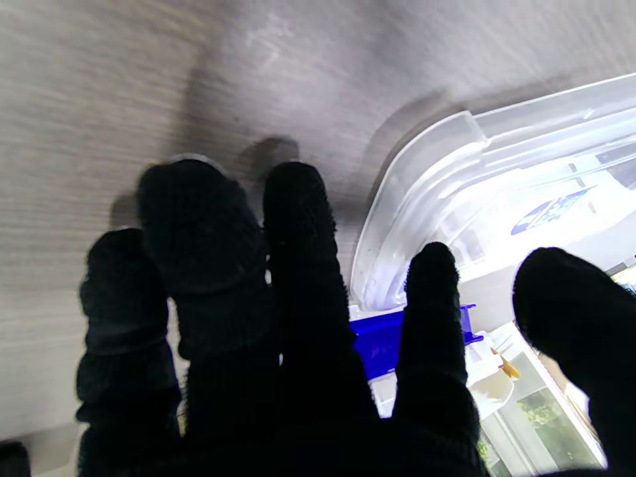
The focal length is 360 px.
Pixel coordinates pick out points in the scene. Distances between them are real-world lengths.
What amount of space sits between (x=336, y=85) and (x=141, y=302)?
64 millimetres

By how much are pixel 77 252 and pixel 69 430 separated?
208mm

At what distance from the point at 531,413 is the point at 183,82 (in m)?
1.281

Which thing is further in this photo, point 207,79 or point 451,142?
point 451,142

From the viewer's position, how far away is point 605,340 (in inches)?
2.52

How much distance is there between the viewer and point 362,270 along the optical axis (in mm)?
145

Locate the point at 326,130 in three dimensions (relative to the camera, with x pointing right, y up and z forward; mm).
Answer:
(2, 28, 95)

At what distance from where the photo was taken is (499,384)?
107.4 centimetres

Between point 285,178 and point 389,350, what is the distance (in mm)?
164

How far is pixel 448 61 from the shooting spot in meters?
0.092

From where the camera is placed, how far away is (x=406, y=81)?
9.2 cm

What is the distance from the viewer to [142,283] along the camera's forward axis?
7.0 cm

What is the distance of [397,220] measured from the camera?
0.399ft

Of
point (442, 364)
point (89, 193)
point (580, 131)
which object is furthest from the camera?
point (580, 131)

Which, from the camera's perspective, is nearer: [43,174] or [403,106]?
[43,174]

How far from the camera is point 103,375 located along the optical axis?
77 millimetres

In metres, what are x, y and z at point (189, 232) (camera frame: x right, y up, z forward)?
(-0.017, 0.001, 0.048)

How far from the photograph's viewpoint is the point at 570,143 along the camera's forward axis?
0.431 ft

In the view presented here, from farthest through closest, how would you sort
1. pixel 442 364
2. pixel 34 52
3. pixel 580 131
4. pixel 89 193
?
pixel 580 131 → pixel 442 364 → pixel 89 193 → pixel 34 52

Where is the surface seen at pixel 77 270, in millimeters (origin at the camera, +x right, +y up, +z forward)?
(-70, -9, 102)

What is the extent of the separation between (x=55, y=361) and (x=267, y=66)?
0.147 metres

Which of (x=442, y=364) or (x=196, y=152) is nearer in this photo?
(x=196, y=152)

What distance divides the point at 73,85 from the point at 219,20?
2.8 cm
